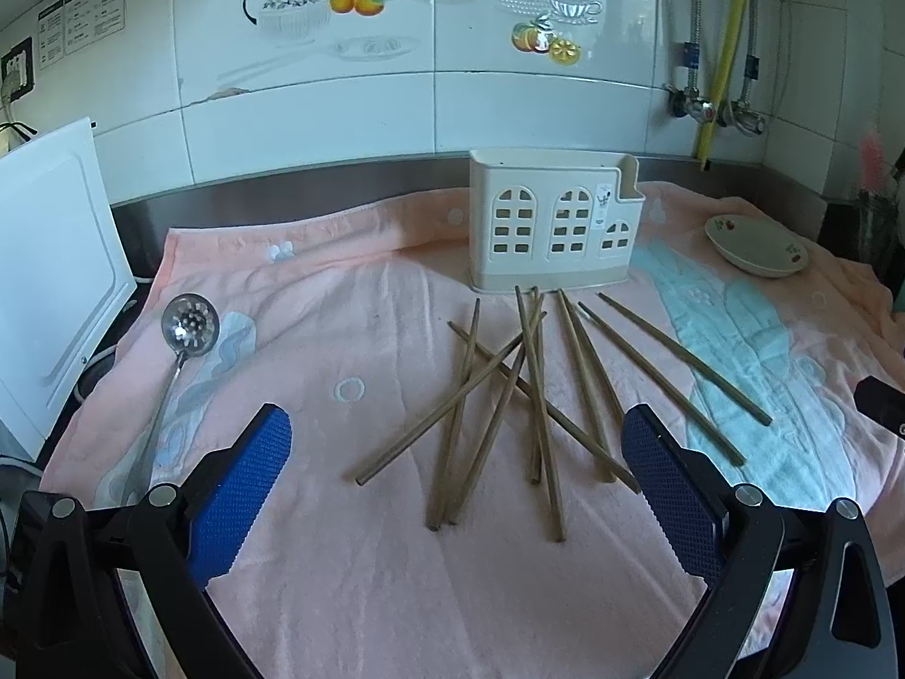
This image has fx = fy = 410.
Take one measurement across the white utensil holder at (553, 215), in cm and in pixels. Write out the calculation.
Actual size ≈ 15.6 cm
Edge pixels: (557, 149), (557, 288)
Size in pixels = 288 - 149 = 139 px
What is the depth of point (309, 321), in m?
0.391
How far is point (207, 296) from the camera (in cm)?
41.7
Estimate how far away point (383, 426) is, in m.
0.292
